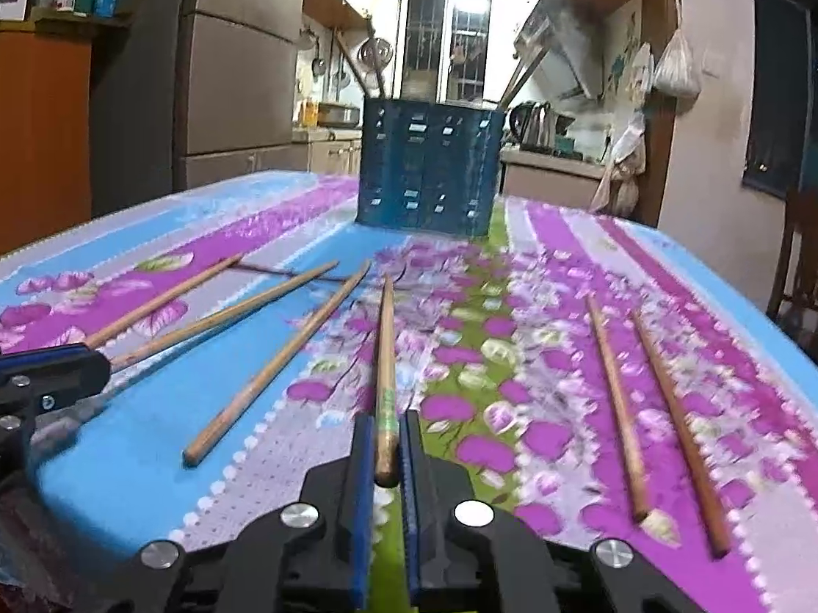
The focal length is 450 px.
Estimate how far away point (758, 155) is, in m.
1.217
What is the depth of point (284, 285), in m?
0.302
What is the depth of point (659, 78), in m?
1.171
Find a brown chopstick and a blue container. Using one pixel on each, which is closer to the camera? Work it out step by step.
Brown chopstick: pixel (635, 472), depth ≈ 15.4 cm
Blue container: pixel (427, 158), depth ≈ 43.7 cm
Compare the depths: 15.4 < 43.7
Closer to the camera: brown chopstick
